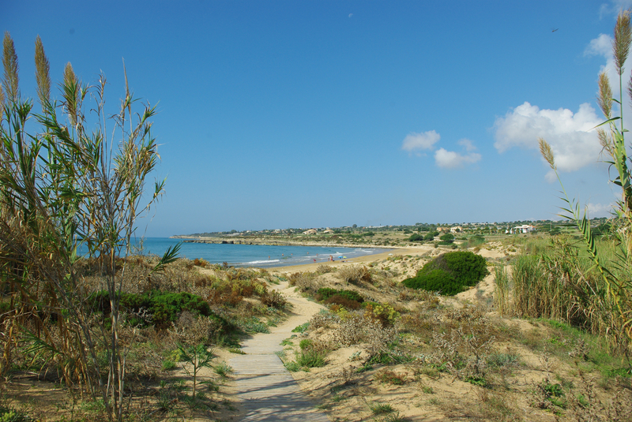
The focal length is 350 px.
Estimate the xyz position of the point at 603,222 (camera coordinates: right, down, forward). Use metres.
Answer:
(4.25, 0.16, 5.15)

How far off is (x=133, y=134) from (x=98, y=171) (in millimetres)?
594

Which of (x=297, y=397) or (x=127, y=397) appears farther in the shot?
(x=297, y=397)

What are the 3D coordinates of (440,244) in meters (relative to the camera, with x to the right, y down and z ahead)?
(21.33, 5.82, 59.78)

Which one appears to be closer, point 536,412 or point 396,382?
point 536,412

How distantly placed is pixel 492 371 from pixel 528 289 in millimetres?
5633

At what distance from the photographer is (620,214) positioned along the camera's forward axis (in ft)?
14.2

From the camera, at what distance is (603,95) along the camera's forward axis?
4504 millimetres

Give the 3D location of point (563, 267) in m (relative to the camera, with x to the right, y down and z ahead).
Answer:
(4.99, 1.15, 7.02)

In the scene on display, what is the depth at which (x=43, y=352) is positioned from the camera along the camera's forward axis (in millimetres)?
4410

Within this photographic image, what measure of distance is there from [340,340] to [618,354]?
210 inches

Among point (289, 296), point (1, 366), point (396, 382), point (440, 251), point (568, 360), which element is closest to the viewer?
point (1, 366)

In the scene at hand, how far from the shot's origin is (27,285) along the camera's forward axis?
421 centimetres

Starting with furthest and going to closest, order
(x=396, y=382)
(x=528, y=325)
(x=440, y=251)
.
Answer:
(x=440, y=251) > (x=528, y=325) > (x=396, y=382)

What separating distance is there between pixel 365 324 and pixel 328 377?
2.88 meters

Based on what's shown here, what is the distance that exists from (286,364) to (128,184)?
5.26 meters

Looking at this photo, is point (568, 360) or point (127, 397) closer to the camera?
point (127, 397)

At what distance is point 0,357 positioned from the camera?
4.38 metres

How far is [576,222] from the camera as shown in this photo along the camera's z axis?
509 cm

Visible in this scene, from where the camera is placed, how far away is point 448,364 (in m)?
5.94

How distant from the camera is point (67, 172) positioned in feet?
12.0

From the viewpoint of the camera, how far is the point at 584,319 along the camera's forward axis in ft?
28.9

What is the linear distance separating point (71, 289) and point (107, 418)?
4.73 feet
